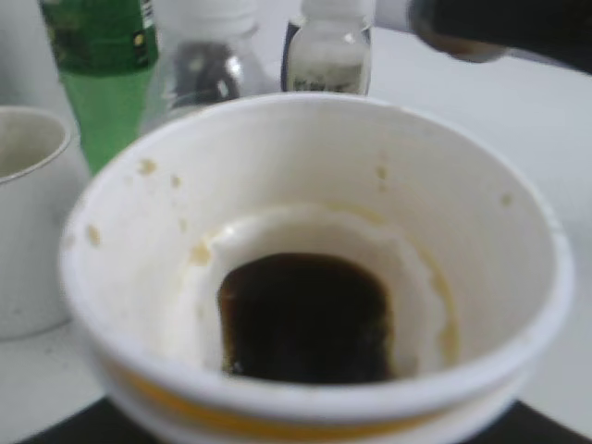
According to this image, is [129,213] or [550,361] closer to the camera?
[129,213]

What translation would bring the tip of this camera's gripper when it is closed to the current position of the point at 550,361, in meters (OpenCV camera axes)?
(0.121, 0.040, 0.103)

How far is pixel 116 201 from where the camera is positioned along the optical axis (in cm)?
7.0

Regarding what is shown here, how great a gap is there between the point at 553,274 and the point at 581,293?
23.8 cm

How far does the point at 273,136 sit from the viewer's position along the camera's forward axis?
0.091 meters

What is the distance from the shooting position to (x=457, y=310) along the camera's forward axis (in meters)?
0.083

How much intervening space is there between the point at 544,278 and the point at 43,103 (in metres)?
0.397

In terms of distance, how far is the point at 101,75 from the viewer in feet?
0.865

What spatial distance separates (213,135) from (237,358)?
48 millimetres

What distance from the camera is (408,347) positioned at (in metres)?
0.091

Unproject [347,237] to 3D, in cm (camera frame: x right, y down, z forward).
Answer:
(1.1, 0.7, 10.1)

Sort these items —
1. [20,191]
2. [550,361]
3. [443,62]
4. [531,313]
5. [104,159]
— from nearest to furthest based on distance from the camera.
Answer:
[531,313] → [20,191] → [550,361] → [104,159] → [443,62]

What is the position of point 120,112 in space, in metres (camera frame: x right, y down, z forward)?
(-0.107, -0.057, 0.279)

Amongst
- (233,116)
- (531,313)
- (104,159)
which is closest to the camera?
(531,313)

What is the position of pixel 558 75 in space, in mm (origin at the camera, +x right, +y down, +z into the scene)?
(314, -157, 550)

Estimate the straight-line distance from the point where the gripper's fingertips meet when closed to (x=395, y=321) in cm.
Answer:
3.0

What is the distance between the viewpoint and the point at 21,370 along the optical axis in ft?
0.673

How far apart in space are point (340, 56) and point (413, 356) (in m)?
0.228

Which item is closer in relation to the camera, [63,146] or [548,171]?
[63,146]

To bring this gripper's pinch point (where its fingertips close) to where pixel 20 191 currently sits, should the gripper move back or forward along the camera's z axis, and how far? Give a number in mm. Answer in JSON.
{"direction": "forward", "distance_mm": 70}

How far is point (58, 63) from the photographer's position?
266mm

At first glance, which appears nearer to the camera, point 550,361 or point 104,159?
point 550,361

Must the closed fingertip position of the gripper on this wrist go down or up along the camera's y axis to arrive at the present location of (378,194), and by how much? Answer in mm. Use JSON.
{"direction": "up", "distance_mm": 38}

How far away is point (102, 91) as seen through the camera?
26.9 centimetres

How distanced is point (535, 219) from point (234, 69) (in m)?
0.110

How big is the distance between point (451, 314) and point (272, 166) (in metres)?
0.045

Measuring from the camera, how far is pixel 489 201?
0.256 feet
